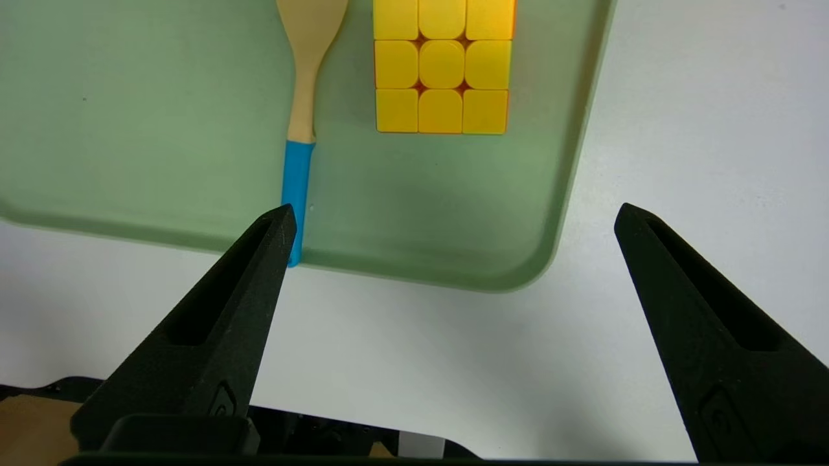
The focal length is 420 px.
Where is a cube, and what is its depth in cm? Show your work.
Position in the image: (442, 64)
Edge pixels: (441, 40), (441, 88)
Apparent span = 88 - 40 = 48 px
Real span ≈ 1.8 cm
Distance = focal length × real span / apparent span = 420 × 1.8 / 48 = 15.8 cm
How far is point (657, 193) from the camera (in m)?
0.23
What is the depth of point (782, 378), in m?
0.07
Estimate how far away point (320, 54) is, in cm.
22.0
